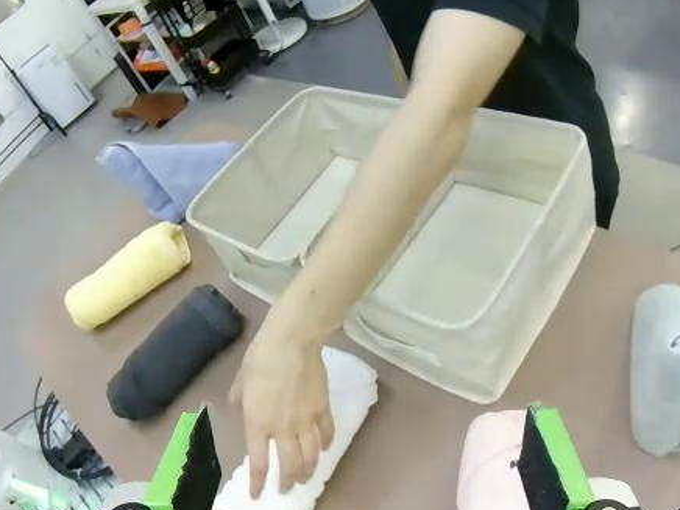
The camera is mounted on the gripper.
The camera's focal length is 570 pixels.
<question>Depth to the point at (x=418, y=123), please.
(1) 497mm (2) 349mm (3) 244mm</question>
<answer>1</answer>
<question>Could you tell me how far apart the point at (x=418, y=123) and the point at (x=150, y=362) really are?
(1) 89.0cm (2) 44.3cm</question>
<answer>2</answer>
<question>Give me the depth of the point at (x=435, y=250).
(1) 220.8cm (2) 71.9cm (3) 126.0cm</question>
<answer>2</answer>
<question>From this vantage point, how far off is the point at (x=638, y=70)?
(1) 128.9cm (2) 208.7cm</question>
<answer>2</answer>
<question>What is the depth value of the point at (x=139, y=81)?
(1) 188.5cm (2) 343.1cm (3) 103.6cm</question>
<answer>2</answer>
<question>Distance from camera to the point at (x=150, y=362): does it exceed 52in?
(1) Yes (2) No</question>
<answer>2</answer>
